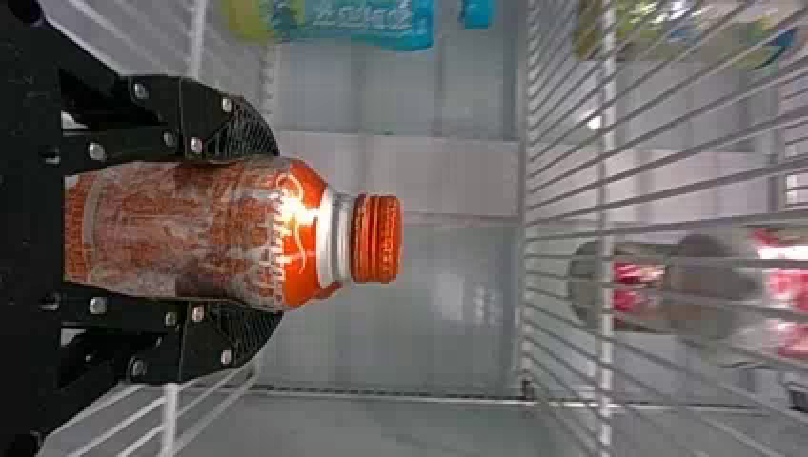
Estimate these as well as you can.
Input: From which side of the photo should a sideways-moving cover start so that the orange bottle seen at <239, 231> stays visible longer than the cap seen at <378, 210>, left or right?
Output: right
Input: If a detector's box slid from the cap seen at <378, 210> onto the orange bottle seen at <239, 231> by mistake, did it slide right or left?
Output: left
